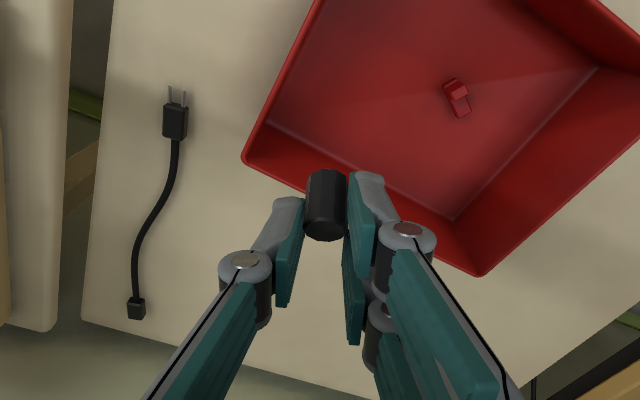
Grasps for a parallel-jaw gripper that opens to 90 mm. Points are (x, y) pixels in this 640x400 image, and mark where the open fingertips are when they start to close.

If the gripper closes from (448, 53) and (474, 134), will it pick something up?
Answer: Yes

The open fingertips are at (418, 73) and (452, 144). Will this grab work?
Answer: No

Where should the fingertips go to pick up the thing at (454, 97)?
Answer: [[417, 105], [491, 76]]

